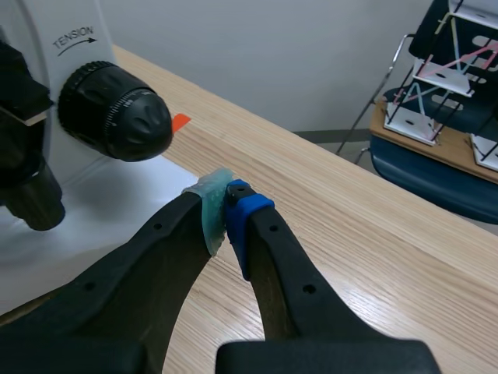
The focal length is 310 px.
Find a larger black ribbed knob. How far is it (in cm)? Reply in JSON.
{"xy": [93, 105], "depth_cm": 17.3}
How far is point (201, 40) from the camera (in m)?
0.93
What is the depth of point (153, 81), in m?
0.43
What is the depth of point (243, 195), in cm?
10.8
